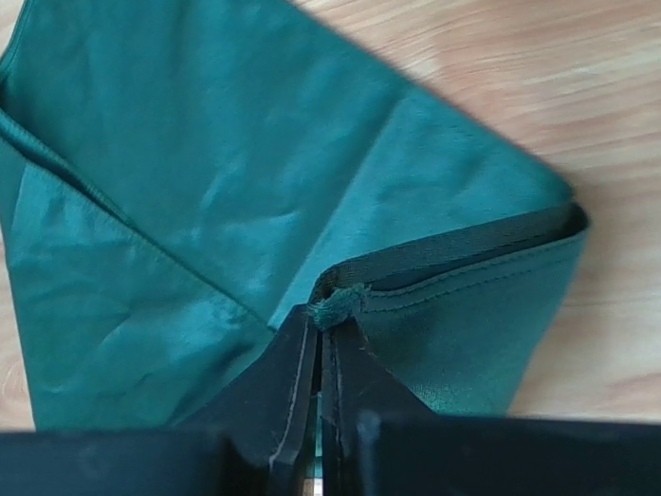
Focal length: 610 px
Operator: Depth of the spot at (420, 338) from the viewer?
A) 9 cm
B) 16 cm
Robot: B
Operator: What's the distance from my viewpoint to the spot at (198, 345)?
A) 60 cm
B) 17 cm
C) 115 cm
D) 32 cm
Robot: D
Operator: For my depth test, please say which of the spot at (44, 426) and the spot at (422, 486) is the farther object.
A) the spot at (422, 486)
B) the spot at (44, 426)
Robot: B
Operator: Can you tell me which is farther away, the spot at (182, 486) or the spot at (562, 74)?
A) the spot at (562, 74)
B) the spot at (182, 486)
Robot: A
